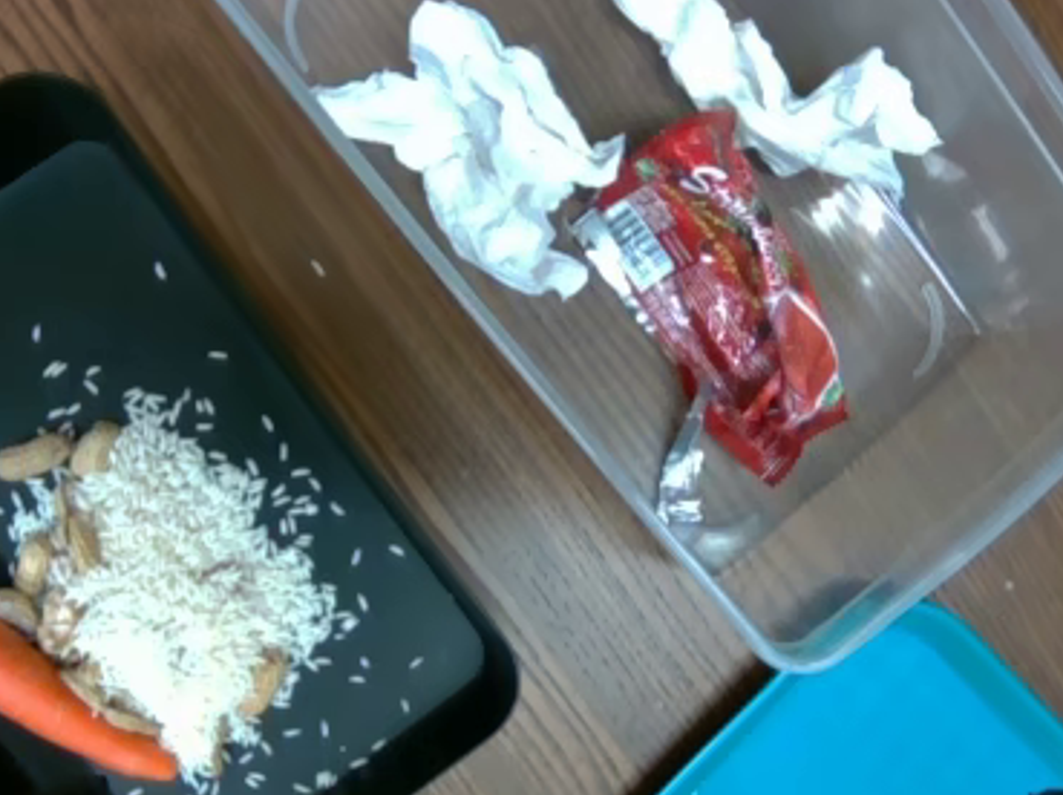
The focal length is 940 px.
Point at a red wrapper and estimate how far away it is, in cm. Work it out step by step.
Location: (687, 243)
Endpoints: (638, 151), (824, 429)
Size in pixels = sqrt((824 - 638)^2 + (429 - 151)^2) = 334 px
Actual size ≈ 12.3 cm
Depth = focal length * actual size / size in pixels = 940 * 12.3 / 334 = 34.6 cm
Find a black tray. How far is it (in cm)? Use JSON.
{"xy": [1, 257], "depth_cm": 33.0}
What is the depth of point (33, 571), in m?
0.332
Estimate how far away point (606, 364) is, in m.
0.371
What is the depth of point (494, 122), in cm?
32.3
